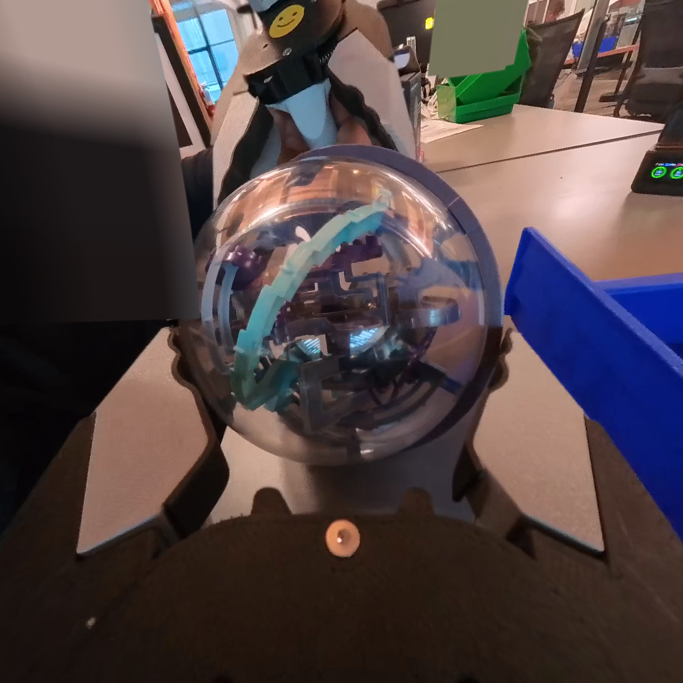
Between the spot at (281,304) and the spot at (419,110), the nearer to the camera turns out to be the spot at (281,304).
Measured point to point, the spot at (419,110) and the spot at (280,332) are 64.2 cm apart.
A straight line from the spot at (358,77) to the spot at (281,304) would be 13.5 cm long.
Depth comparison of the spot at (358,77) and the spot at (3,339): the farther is the spot at (3,339).
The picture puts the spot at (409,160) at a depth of 12.0 cm.
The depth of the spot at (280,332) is 11.0 cm.
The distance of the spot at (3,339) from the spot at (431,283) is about 28.9 cm.
